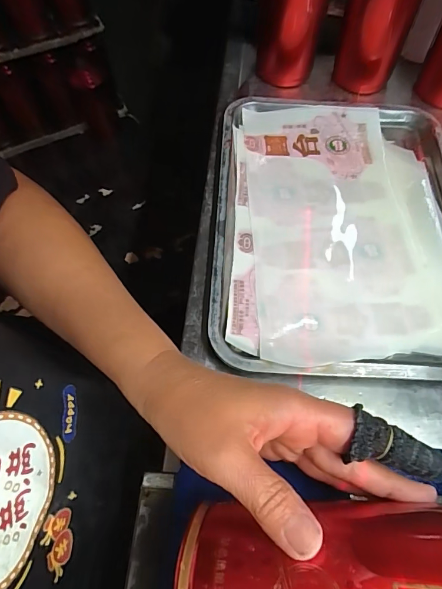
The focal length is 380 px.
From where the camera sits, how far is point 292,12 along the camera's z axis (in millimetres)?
479

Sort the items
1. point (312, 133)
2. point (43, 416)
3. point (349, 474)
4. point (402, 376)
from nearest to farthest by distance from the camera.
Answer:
point (349, 474), point (43, 416), point (402, 376), point (312, 133)

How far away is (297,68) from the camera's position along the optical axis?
517 millimetres

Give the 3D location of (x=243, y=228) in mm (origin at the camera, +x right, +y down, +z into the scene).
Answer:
(24, -67, 392)

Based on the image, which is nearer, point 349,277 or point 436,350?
point 436,350

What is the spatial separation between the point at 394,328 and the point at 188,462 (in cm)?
23.8

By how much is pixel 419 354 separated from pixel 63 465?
291mm

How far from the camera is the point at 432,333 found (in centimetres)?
33.3

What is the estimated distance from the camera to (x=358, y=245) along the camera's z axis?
1.261 ft

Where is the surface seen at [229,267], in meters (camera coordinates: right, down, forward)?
(0.009, -0.025, 0.360)

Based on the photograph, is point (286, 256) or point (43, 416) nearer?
point (43, 416)

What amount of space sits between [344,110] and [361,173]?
0.295 feet

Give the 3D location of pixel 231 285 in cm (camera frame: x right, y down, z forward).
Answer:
(1.1, -0.8, 35.2)

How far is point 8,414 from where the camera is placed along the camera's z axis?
20.8 cm

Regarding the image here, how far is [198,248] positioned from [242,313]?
0.277ft

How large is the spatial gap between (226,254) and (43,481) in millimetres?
231

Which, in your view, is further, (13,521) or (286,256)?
(286,256)

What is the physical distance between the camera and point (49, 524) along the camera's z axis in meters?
0.23

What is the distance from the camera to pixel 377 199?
0.41 metres

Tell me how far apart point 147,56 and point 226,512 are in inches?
47.18

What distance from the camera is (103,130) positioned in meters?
1.02

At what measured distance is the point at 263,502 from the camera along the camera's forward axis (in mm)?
168

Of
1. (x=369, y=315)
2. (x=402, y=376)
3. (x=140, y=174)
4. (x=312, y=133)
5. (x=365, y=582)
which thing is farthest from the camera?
(x=140, y=174)
